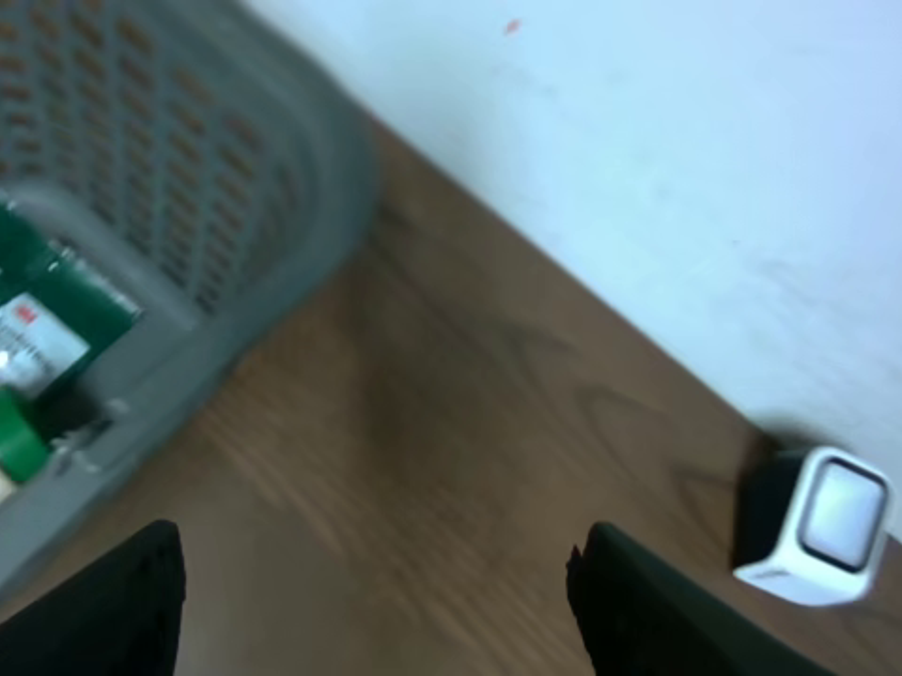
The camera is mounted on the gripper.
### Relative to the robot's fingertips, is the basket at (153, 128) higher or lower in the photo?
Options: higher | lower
higher

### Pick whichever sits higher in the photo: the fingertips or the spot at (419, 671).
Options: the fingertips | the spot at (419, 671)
the fingertips

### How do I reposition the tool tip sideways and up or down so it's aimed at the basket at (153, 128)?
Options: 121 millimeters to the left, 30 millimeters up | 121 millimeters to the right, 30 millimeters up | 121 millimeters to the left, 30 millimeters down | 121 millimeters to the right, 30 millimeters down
121 millimeters to the left, 30 millimeters up

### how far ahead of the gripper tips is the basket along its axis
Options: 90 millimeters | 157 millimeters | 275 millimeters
275 millimeters

